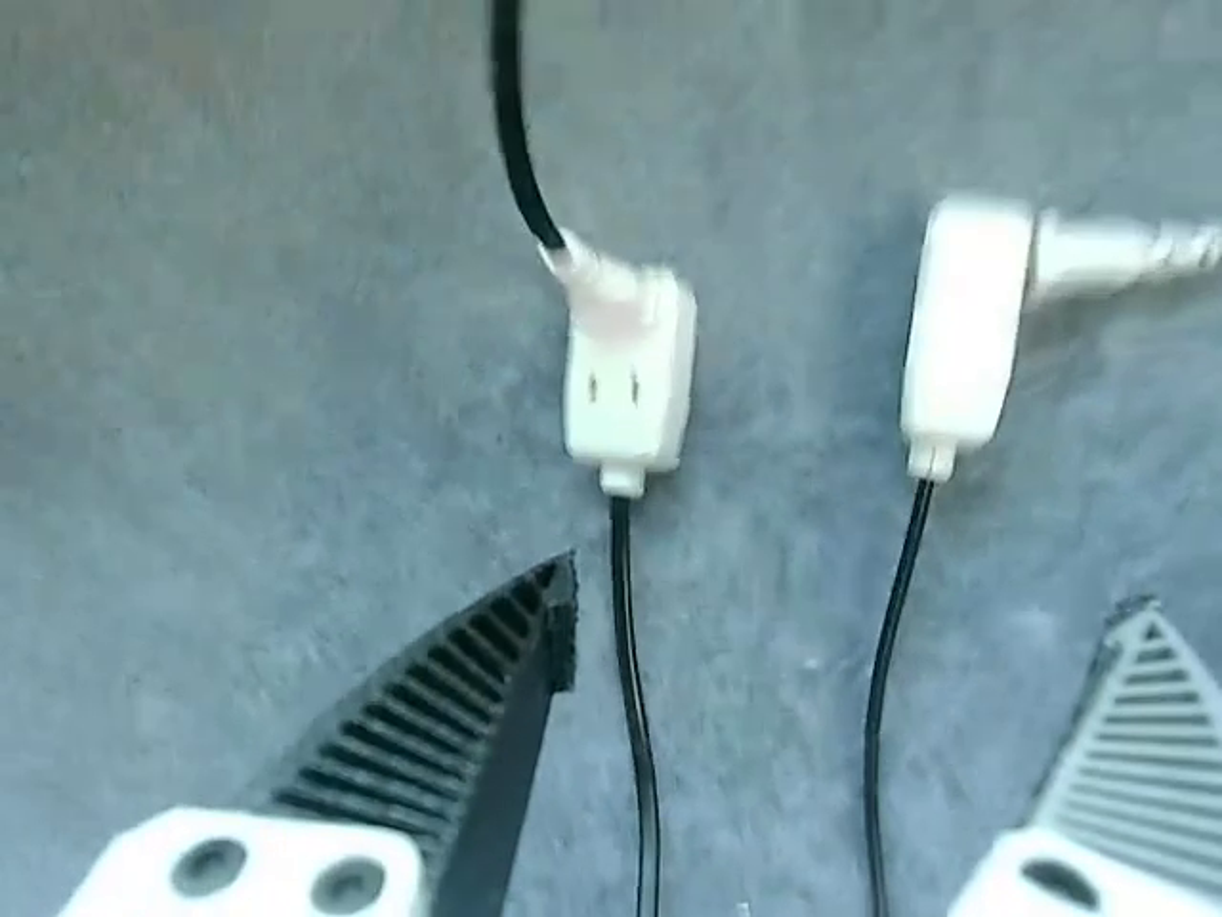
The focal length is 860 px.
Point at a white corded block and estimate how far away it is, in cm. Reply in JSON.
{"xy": [631, 314], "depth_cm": 20.8}
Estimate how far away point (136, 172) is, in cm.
31.7
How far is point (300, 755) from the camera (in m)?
0.09
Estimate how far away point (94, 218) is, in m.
0.32
